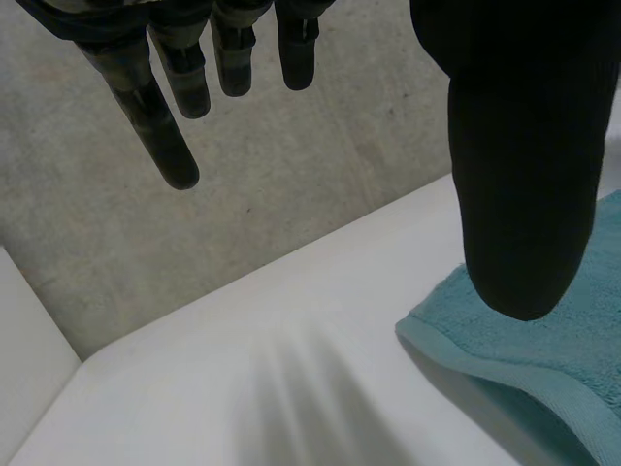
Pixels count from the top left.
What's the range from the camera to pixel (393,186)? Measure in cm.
71.6 centimetres
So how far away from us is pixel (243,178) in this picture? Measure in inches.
25.6 inches
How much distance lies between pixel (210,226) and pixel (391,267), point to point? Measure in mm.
322 millimetres
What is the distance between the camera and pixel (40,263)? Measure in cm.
59.7 centimetres
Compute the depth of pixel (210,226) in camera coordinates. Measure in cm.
64.9 centimetres
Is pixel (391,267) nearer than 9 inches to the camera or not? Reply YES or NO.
NO
